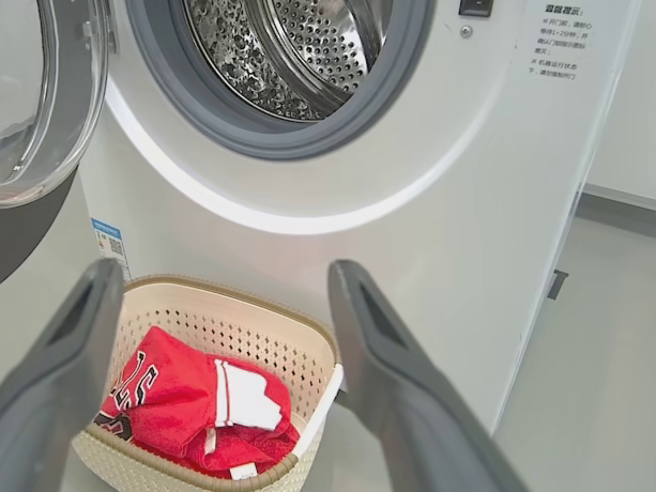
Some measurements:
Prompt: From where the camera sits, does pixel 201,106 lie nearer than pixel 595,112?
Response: No

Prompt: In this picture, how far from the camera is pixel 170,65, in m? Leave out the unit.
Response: 0.538

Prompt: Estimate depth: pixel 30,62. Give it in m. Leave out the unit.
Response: 0.365

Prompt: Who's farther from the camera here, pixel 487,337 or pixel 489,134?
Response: pixel 487,337

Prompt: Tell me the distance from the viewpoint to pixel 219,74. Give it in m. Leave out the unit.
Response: 0.539

